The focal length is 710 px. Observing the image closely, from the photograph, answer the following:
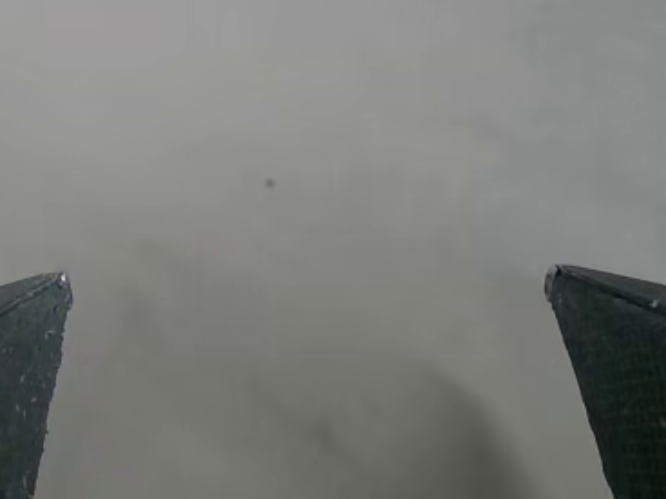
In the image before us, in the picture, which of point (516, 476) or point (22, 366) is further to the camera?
point (516, 476)

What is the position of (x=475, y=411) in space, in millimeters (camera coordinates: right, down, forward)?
(21, 24, 110)

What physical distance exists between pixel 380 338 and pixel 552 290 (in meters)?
0.028

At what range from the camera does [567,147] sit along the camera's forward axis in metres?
0.148

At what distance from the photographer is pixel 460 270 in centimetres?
12.7

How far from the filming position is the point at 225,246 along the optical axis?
0.127 meters

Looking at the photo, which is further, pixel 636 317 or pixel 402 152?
pixel 402 152

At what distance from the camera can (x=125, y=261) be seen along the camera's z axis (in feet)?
0.404

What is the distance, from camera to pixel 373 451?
105mm

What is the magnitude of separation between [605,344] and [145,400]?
6.5 cm

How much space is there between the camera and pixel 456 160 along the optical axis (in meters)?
0.144

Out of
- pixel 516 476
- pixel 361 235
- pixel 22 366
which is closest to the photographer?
pixel 22 366

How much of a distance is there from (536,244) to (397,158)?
0.032 m

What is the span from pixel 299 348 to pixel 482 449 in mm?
32

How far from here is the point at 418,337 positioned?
4.66 inches

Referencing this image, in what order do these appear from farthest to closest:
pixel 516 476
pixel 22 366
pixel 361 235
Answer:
1. pixel 361 235
2. pixel 516 476
3. pixel 22 366

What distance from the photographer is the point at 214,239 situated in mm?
128

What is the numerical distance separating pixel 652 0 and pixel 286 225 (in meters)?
0.118

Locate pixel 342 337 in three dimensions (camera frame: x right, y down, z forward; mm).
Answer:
(2, 14, 118)

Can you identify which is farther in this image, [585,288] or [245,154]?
[245,154]

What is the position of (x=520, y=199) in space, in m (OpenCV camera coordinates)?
(0.035, -0.010, 0.139)

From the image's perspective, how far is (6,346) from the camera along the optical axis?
76 mm

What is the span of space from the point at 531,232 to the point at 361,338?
0.039m
